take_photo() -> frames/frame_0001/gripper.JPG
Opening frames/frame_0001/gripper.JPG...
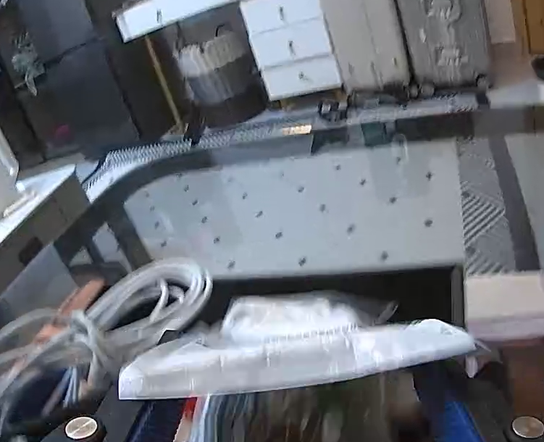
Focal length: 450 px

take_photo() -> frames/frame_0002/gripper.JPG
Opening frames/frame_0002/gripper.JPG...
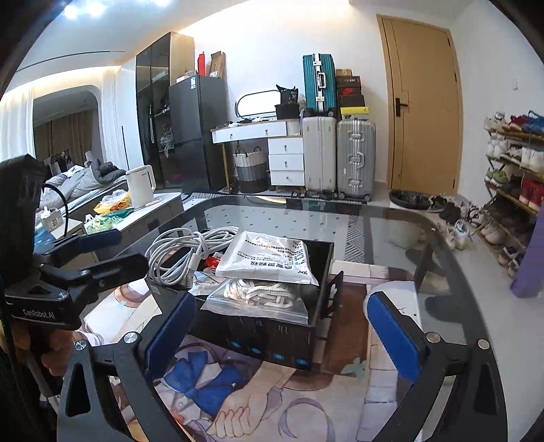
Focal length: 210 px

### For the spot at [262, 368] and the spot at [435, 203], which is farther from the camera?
The spot at [435, 203]

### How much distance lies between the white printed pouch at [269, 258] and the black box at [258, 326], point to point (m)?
0.06 m

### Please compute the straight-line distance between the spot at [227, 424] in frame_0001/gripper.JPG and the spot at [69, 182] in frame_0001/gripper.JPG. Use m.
1.11 m

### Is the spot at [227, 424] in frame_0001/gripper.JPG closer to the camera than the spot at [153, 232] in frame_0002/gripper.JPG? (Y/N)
Y

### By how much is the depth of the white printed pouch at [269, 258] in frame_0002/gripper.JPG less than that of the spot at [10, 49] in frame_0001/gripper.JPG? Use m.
2.11 m

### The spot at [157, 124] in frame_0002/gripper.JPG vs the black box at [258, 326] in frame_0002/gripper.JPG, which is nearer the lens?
The black box at [258, 326] in frame_0002/gripper.JPG

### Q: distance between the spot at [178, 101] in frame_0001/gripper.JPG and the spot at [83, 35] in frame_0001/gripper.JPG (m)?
0.66 m

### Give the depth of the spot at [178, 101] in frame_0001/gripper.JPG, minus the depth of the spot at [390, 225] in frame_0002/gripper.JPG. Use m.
1.92 m

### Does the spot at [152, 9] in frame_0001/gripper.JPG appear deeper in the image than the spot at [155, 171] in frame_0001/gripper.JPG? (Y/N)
Y

